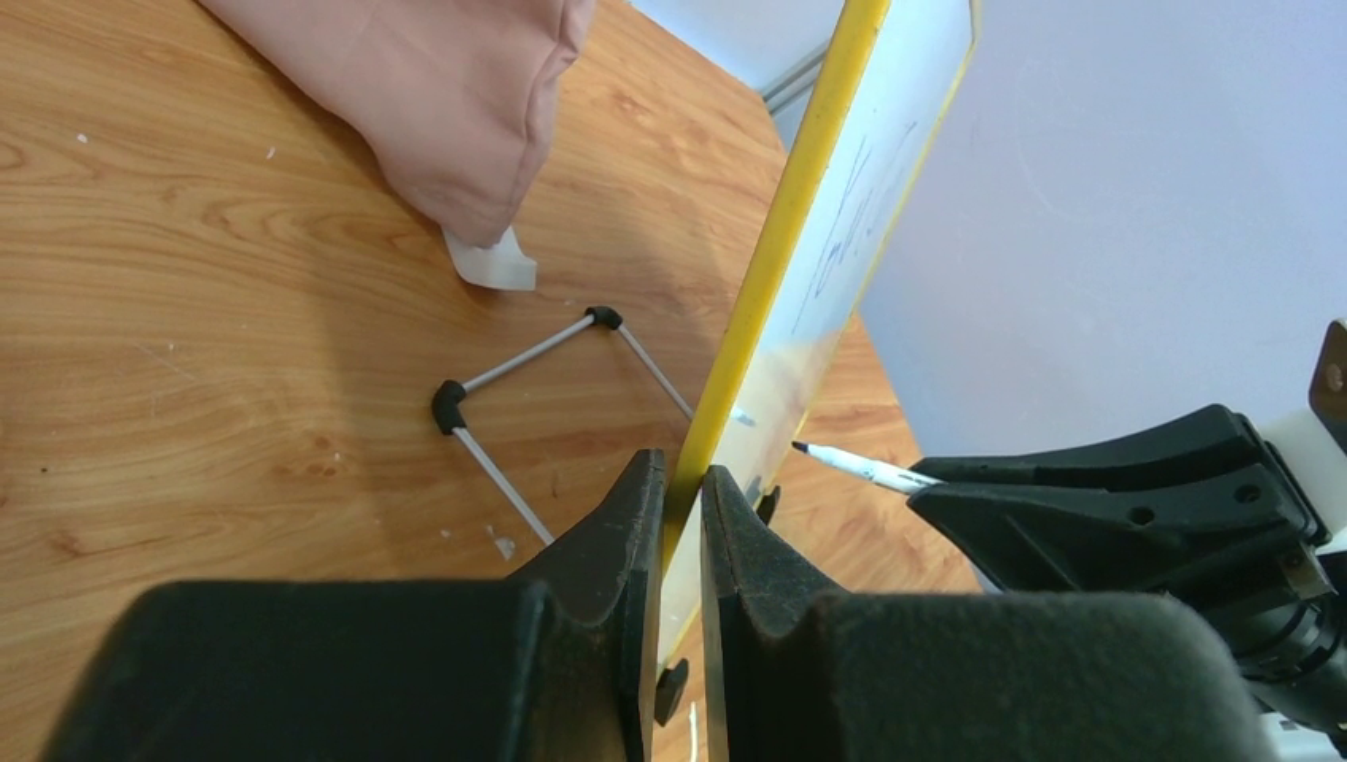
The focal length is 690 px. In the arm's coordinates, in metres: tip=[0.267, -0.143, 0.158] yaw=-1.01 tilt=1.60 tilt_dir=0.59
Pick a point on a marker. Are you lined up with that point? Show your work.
Marker: pixel (899, 480)
Where the gripper would land if lowered straight down: (682, 473)
Error right in the image ≈ 0.138 m
Error up in the image ≈ 0.075 m
Image right, in the arm's axes = (cos(yaw), sin(yaw)) = (cos(-1.01), sin(-1.01)) = (0.532, -0.847)
Image up, in the arm's axes = (-sin(yaw), cos(yaw)) = (0.847, 0.532)
Move = error right * image right + error up * image up = 0.138 * (0.532, -0.847) + 0.075 * (0.847, 0.532) = (0.137, -0.077) m
Goal = tip + move = (0.267, -0.143) + (0.137, -0.077) = (0.404, -0.220) m
Distance to move = sqrt(0.137^2 + (-0.077)^2) = 0.157 m
Lined up (within 0.02 m)? 0.157 >= 0.02, so no
